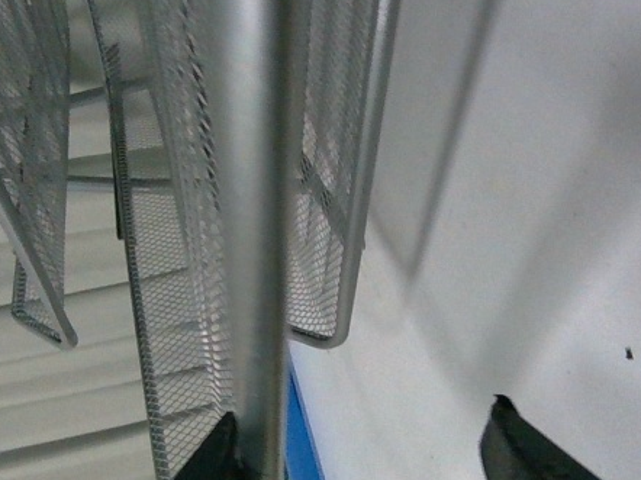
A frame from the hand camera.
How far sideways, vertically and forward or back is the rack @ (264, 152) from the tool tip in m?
0.011 m left, 0.052 m up, 0.017 m back.
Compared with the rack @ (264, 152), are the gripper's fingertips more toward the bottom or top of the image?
Bottom.
